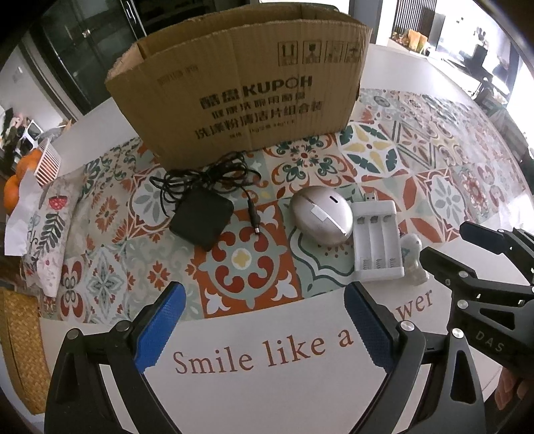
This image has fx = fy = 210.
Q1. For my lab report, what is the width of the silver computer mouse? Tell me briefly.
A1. Approximately 0.060 metres.

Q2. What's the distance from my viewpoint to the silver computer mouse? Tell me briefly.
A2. 0.167 metres.

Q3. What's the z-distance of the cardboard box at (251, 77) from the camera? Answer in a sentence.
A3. That's 0.136 metres.

